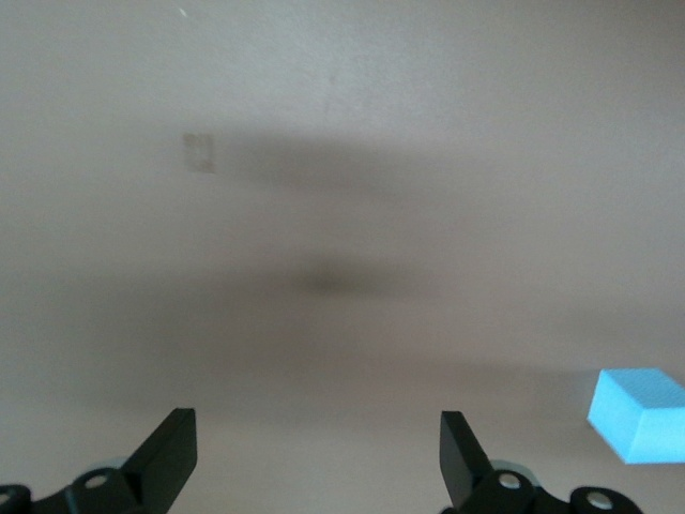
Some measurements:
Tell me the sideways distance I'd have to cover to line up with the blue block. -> Right: 26.8 cm.
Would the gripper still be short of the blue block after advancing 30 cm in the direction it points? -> Nope.
